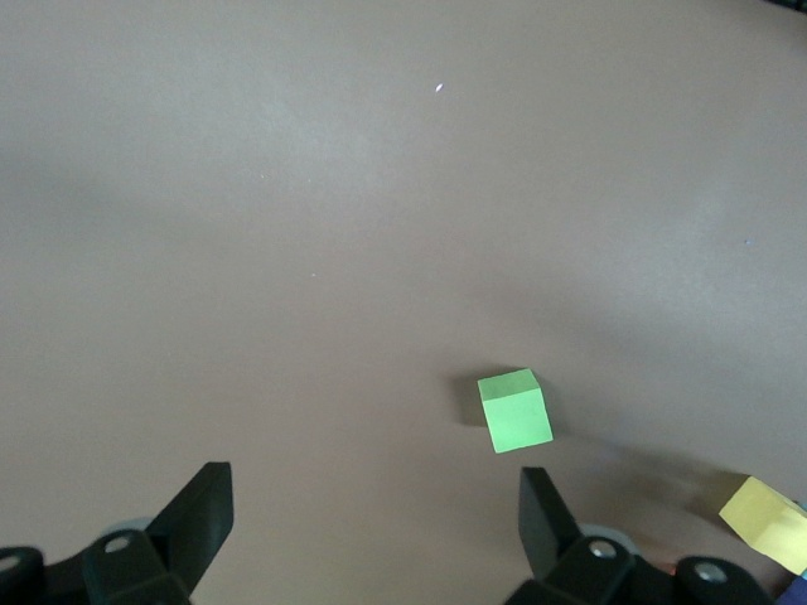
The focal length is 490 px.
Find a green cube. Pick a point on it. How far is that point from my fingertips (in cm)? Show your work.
Where the fingertips would meet: pixel (376, 492), depth ≈ 16.4 cm
Green cube: pixel (513, 406), depth ≈ 49.6 cm
Forward = object depth − fingertip depth = 49.6 − 16.4 = 33.2 cm
Right of the fingertips ≈ 11.8 cm
Down from the fingertips ≈ 3.8 cm
Straight-line distance = √(forward² + right² + down²) = √(33.2² + 11.8² + 3.8²) = 35.4 cm
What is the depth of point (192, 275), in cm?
54.9
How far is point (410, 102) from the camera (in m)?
0.50
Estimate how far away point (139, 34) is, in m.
0.51
